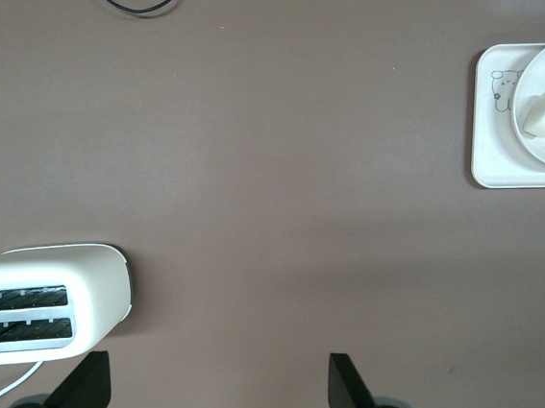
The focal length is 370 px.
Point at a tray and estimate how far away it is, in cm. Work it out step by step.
Position in the image: (494, 145)
Edges: (509, 44), (509, 187)
Size in pixels = 187 - 44 = 143 px
Physical size ~ 22.2 cm
Depth = focal length * physical size / size in pixels = 370 * 22.2 / 143 = 57.4 cm
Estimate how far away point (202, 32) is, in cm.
57.9
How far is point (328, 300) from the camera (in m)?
0.620
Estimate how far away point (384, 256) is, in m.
0.613
